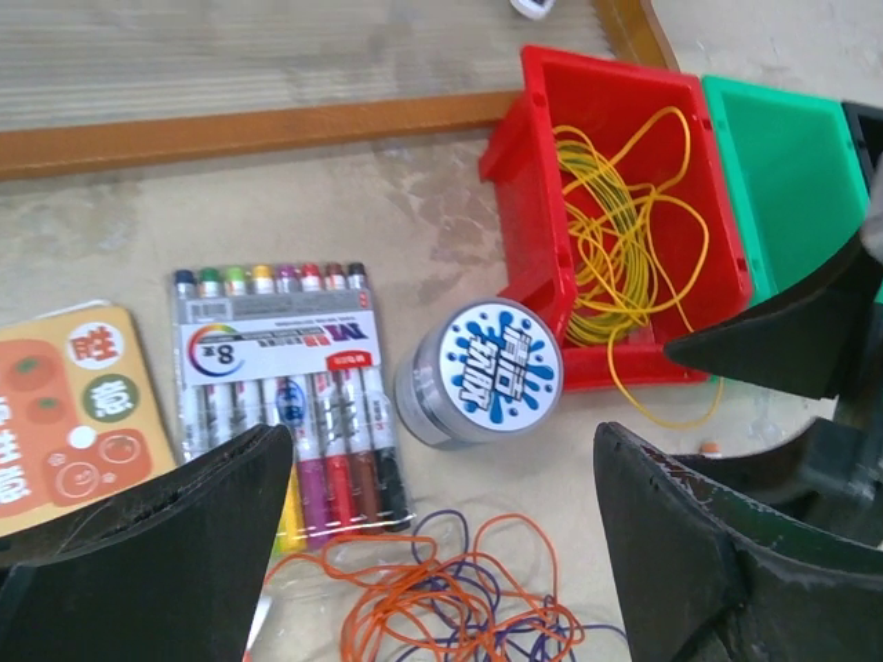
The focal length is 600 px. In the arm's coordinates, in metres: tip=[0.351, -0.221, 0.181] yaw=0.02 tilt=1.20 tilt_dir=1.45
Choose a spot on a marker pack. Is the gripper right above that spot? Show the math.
Marker pack: at (278, 345)
Spot straight below the gripper: (344, 488)
Error right in the image ~ -0.038 m
Error up in the image ~ 0.066 m
Image right, in the arm's axes = (cos(yaw), sin(yaw)) = (cos(0.02), sin(0.02)) = (1.000, 0.020)
Image up, in the arm's axes = (-sin(yaw), cos(yaw)) = (-0.020, 1.000)
Move = error right * image right + error up * image up = -0.038 * (1.000, 0.020) + 0.066 * (-0.020, 1.000) = (-0.039, 0.065) m
Target = tip + move = (0.351, -0.221) + (-0.039, 0.065) = (0.312, -0.156) m
Length of the move = sqrt((-0.039)**2 + 0.065**2) = 0.076 m
Lined up (within 0.02 m)? 0.076 >= 0.02, so no
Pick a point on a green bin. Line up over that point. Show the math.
Green bin: at (781, 130)
Spot straight below the gripper: (344, 488)
Error right in the image ~ 0.267 m
Error up in the image ~ 0.240 m
Image right, in the arm's axes = (cos(yaw), sin(yaw)) = (cos(0.02), sin(0.02)) = (1.000, 0.020)
Image up, in the arm's axes = (-sin(yaw), cos(yaw)) = (-0.020, 1.000)
Move = error right * image right + error up * image up = 0.267 * (1.000, 0.020) + 0.240 * (-0.020, 1.000) = (0.262, 0.245) m
Target = tip + move = (0.351, -0.221) + (0.262, 0.245) = (0.613, 0.024) m
Length of the move = sqrt(0.262**2 + 0.245**2) = 0.359 m
Lined up before moving (within 0.02 m)? 0.359 >= 0.02, so no
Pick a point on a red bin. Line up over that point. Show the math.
Red bin: at (598, 95)
Spot straight below the gripper: (344, 488)
Error right in the image ~ 0.122 m
Error up in the image ~ 0.224 m
Image right, in the arm's axes = (cos(yaw), sin(yaw)) = (cos(0.02), sin(0.02)) = (1.000, 0.020)
Image up, in the arm's axes = (-sin(yaw), cos(yaw)) = (-0.020, 1.000)
Move = error right * image right + error up * image up = 0.122 * (1.000, 0.020) + 0.224 * (-0.020, 1.000) = (0.118, 0.226) m
Target = tip + move = (0.351, -0.221) + (0.118, 0.226) = (0.469, 0.005) m
Length of the move = sqrt(0.118**2 + 0.226**2) = 0.255 m
Lined up before moving (within 0.02 m)? 0.255 >= 0.02, so no
